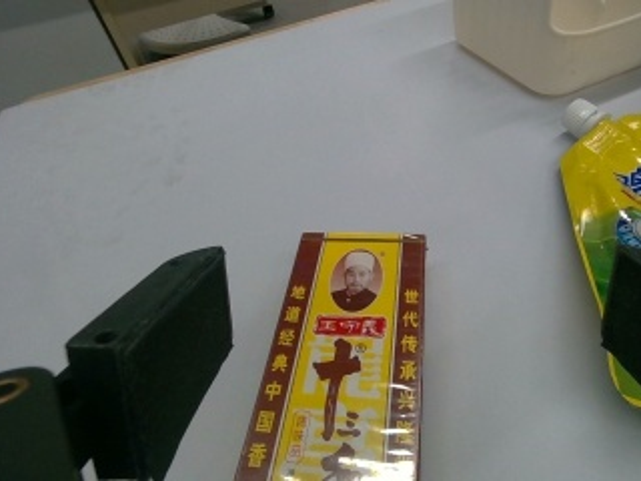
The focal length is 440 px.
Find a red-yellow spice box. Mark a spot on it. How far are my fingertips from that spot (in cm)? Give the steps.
Where the fingertips would meet: pixel (406, 269), depth: about 11.4 cm
Red-yellow spice box: pixel (335, 427), depth: about 14.5 cm
Forward = object depth - fingertip depth = 14.5 - 11.4 = 3.1 cm
Right of the fingertips: about -2.1 cm
Down from the fingertips: about 5.5 cm
Total distance = sqrt(forward^2 + right^2 + down^2) = sqrt(3.1^2 + (-2.1)^2 + 5.5^2) = 6.7 cm
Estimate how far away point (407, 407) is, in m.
0.148
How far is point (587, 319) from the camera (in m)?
0.190
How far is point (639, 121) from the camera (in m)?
0.262
